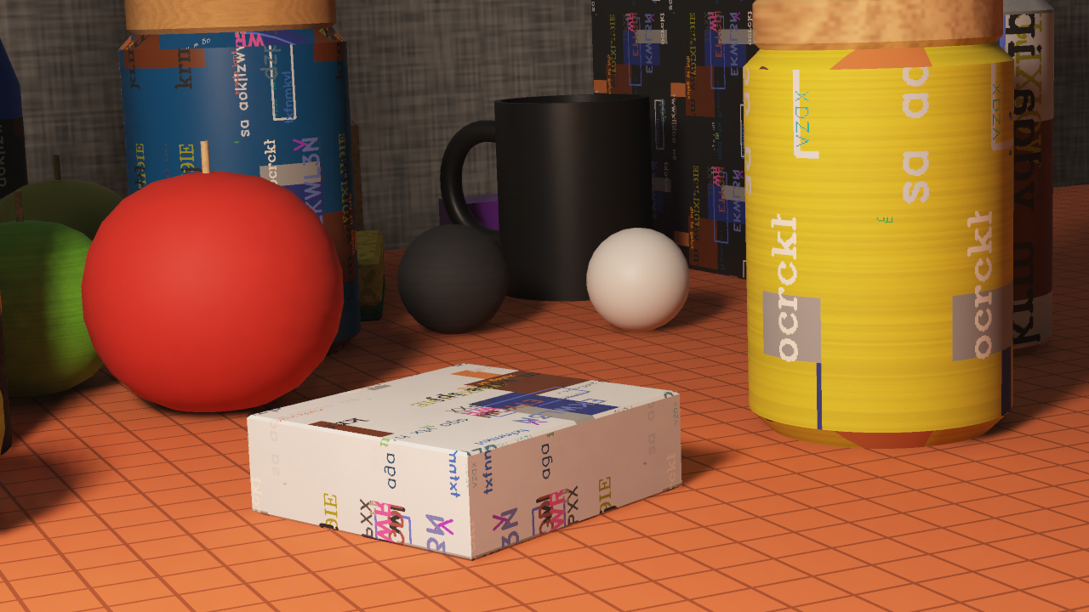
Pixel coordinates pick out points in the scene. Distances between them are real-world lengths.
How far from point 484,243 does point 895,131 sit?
24.6 centimetres

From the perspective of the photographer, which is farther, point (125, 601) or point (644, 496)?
point (644, 496)

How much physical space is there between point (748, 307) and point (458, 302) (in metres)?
0.185

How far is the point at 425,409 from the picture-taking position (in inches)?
19.12

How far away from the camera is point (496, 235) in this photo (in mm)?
861

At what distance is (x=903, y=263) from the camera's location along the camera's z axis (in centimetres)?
52.1

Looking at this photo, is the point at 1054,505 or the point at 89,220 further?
the point at 89,220

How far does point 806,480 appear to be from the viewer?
0.504 metres

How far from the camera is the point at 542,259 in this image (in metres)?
0.815

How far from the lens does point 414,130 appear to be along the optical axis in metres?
1.330

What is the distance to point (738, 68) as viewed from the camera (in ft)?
2.771

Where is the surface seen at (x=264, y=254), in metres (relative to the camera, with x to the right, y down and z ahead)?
(-0.085, -0.016, 0.581)

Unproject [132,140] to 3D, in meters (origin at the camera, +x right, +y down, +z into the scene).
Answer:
(-0.149, -0.060, 0.690)

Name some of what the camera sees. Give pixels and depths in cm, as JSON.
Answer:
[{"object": "jar", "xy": [879, 220], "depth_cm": 51.9}, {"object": "mug", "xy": [558, 184], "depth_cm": 80.7}]

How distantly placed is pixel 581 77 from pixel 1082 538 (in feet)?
3.177

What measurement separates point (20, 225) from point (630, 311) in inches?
8.80

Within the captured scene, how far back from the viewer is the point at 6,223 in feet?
2.106
